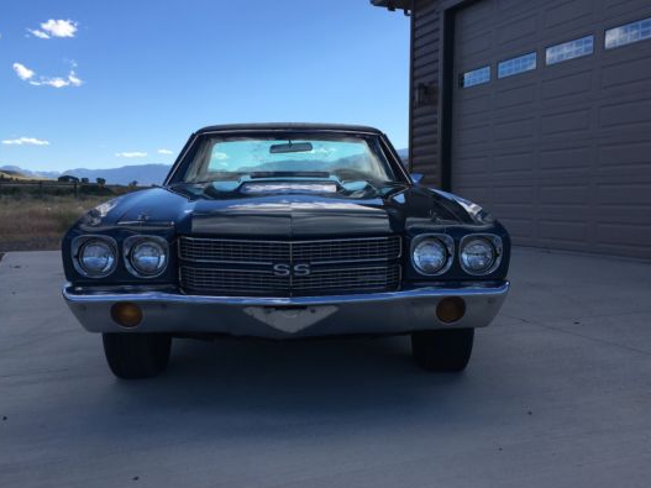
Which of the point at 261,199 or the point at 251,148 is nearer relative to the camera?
the point at 261,199

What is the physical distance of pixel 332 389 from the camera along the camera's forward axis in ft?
9.30

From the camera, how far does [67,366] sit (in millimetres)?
3253

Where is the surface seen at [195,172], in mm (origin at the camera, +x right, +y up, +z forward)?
(-796, 440, 3592)

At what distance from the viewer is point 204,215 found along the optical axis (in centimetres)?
247

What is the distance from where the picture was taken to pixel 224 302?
7.75ft

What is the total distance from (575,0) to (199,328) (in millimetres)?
7854

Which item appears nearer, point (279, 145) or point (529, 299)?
point (279, 145)

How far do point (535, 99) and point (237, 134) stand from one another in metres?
6.41

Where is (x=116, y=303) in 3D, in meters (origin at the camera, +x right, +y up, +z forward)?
(-0.85, -0.24, 2.39)

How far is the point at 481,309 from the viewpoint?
2.52m

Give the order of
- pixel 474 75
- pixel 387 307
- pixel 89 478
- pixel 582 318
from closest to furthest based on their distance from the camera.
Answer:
1. pixel 89 478
2. pixel 387 307
3. pixel 582 318
4. pixel 474 75

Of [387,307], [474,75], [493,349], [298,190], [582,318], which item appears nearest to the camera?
[387,307]

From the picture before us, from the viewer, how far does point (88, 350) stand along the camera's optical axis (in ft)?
11.7

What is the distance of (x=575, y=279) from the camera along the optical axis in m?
5.98

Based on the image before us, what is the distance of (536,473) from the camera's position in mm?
1985

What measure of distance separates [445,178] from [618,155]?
358 centimetres

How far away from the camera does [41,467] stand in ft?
6.87

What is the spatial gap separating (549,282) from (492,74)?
16.2ft

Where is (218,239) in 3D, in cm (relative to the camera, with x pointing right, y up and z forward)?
(-45, 2, 243)

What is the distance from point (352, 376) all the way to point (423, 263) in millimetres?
837

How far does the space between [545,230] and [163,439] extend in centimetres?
751

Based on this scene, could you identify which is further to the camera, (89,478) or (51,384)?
(51,384)
